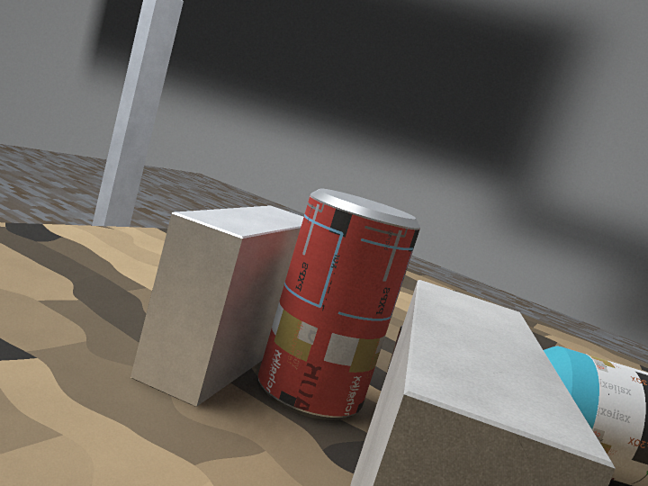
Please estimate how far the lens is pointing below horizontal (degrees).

About 10°

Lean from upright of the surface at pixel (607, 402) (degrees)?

About 33°

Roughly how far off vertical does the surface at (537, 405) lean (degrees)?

About 90°

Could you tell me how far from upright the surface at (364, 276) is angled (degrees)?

About 0°

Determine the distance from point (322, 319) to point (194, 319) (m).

About 0.068 m

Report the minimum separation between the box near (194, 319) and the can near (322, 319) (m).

About 0.008 m

